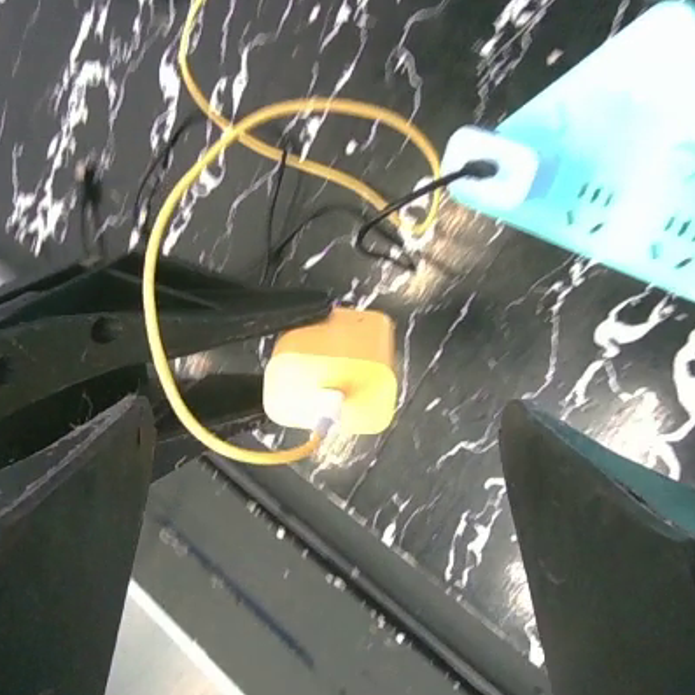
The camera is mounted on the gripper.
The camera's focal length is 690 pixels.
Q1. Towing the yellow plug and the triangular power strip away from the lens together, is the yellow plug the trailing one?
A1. Yes.

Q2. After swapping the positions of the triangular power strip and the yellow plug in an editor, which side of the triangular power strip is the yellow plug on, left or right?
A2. Right.

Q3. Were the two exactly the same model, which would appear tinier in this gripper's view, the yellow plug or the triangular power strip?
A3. The triangular power strip.

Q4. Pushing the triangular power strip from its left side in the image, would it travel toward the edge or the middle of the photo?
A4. The edge.

